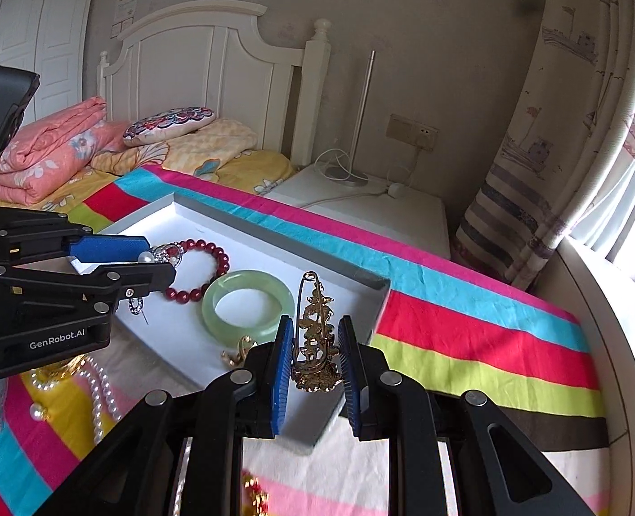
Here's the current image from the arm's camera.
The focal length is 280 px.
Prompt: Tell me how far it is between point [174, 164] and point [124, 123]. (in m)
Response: 0.776 metres

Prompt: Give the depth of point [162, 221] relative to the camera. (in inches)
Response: 12.3 inches

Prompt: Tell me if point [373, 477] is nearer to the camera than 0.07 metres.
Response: no

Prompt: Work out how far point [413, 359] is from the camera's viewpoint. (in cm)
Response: 22.0 centimetres

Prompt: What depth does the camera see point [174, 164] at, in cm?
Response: 72.4 centimetres

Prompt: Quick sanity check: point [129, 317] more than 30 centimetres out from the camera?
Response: no

